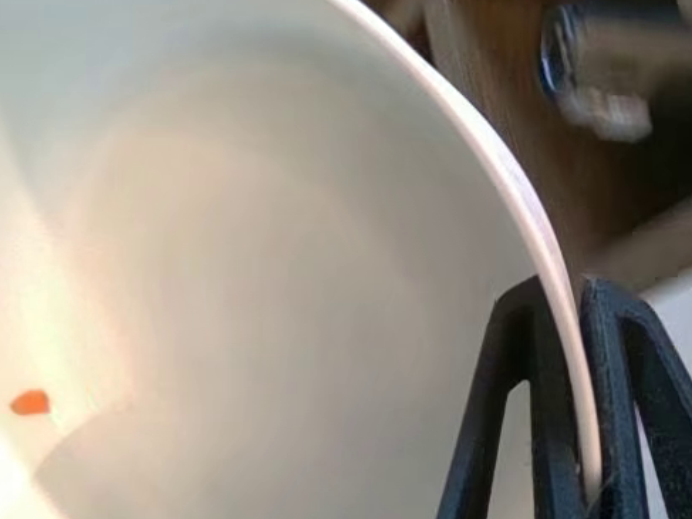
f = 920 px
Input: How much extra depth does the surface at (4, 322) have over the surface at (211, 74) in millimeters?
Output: 31 mm.
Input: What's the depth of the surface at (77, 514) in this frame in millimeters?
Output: 193 mm.
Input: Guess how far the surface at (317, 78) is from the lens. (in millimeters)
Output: 149 mm.
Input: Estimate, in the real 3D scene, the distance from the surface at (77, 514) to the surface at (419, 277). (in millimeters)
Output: 89 mm.
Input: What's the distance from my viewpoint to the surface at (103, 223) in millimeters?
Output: 182 mm.
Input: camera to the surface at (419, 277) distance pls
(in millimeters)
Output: 161 mm.
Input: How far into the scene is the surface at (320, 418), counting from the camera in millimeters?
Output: 183 mm.
